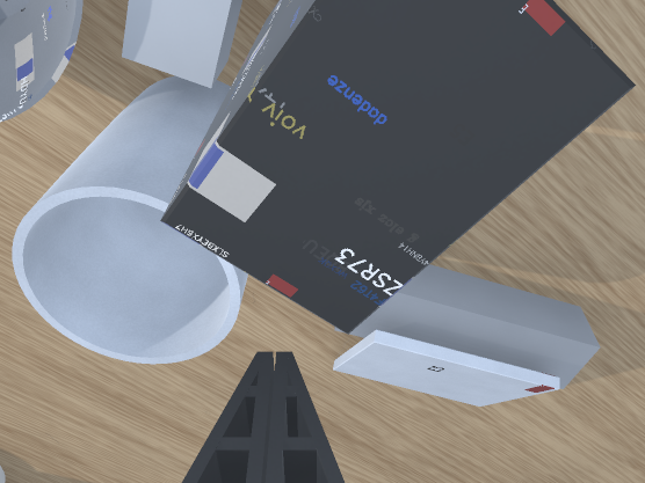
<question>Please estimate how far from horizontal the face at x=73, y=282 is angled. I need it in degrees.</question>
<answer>90</answer>
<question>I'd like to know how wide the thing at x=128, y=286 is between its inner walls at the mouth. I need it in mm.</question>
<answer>68</answer>
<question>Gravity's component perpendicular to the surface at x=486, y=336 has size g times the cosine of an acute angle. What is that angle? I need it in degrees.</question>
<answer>0</answer>
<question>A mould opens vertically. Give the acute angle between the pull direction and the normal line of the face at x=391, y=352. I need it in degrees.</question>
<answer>30</answer>
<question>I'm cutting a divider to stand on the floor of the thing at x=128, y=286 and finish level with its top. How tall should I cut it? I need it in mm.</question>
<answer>102</answer>
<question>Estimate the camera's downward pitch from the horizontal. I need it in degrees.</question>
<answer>55</answer>
